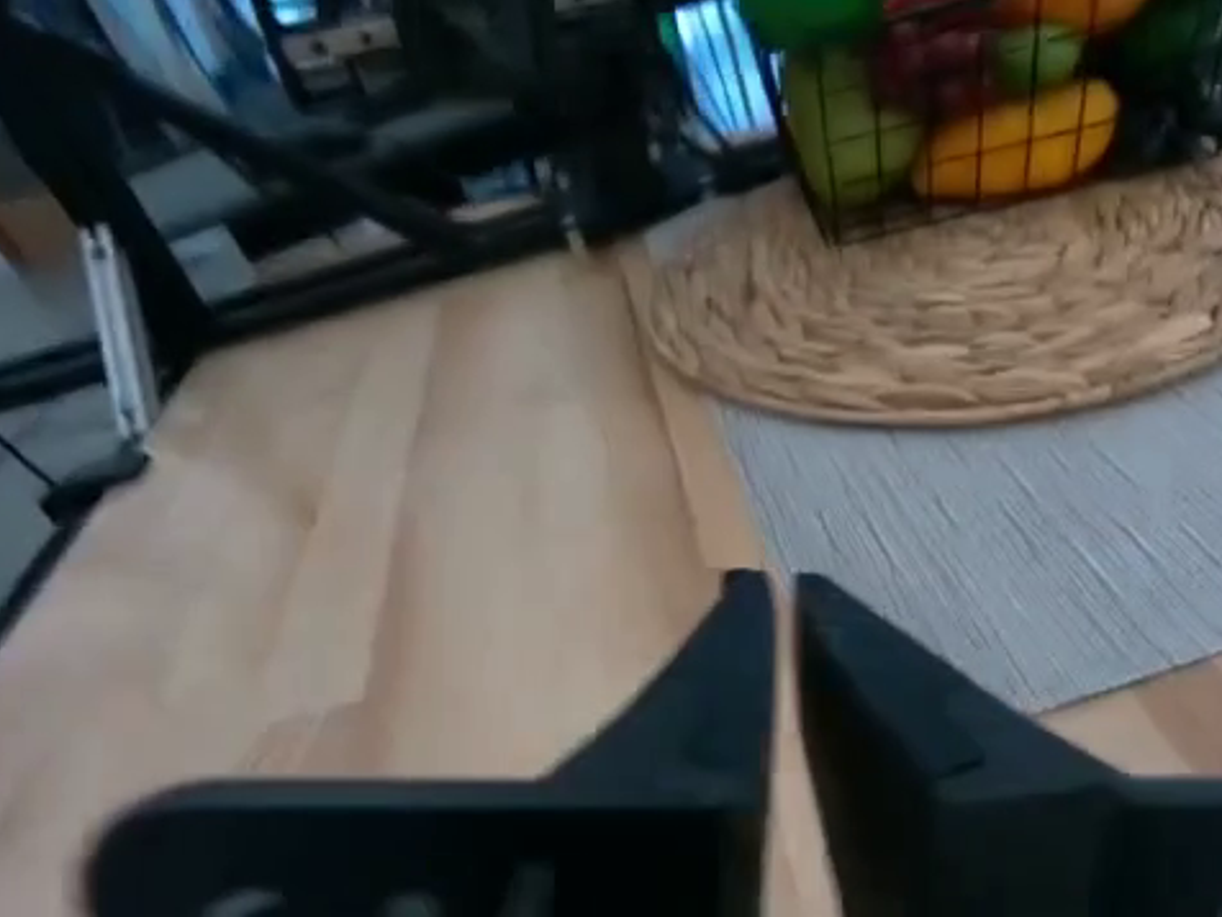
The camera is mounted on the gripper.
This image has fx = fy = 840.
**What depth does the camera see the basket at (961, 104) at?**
approximately 45.3 centimetres

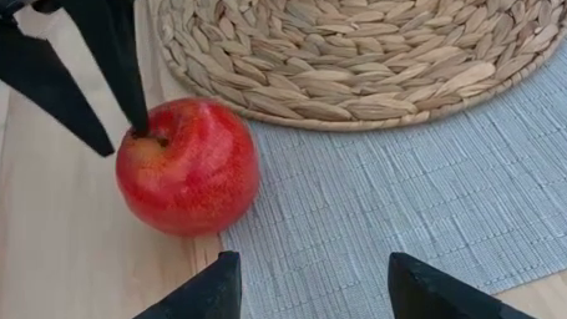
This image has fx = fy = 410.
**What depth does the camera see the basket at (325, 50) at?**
approximately 32.3 centimetres

